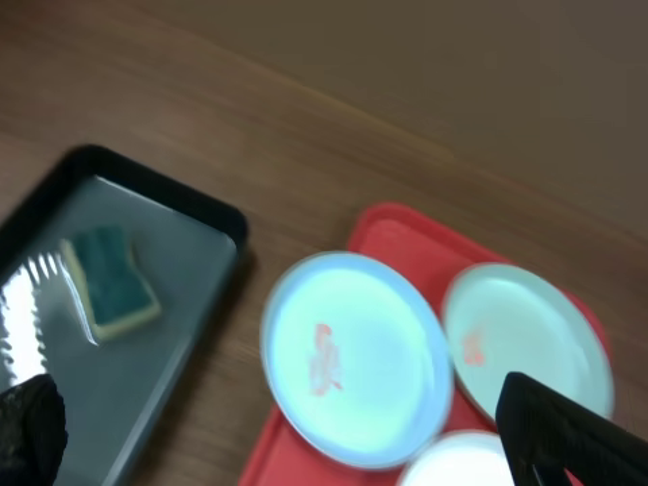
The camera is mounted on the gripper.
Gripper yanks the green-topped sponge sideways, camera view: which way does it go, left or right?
right
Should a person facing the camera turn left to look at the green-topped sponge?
no
